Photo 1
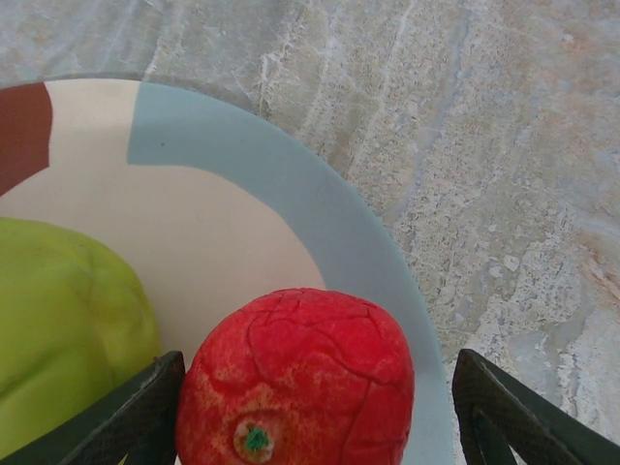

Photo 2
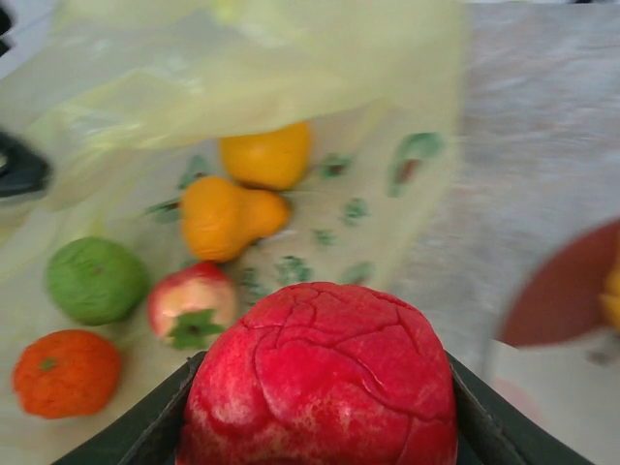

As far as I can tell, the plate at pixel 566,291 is 21 centimetres from the camera.
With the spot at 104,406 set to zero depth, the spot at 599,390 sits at -9 centimetres.
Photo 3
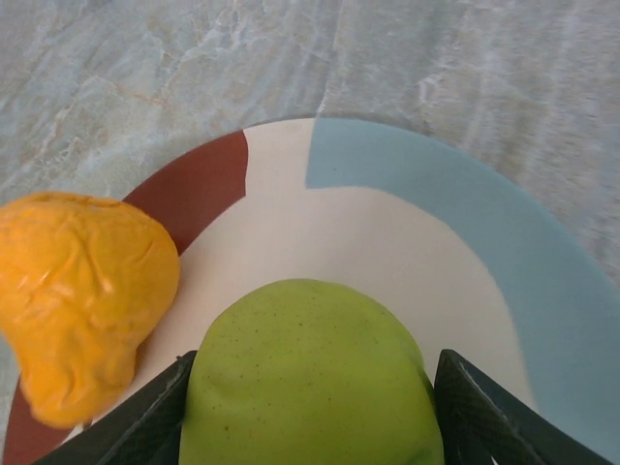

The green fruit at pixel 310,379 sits 8 centimetres from the camera.
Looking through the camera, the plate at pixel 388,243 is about 15 centimetres away.
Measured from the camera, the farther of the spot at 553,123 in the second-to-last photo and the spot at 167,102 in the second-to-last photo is the spot at 553,123 in the second-to-last photo.
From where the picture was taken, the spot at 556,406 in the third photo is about 12 centimetres away.
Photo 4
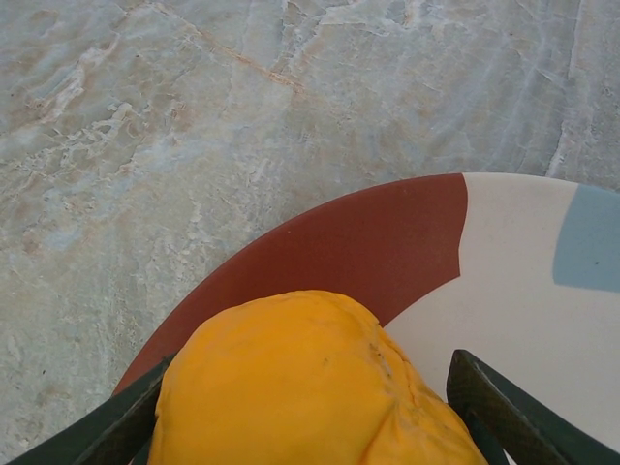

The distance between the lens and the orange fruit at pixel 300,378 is 6 centimetres.
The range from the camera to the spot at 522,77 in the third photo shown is 16 centimetres.
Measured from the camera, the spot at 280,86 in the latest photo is 14 centimetres away.
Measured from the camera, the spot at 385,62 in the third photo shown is 18 centimetres away.
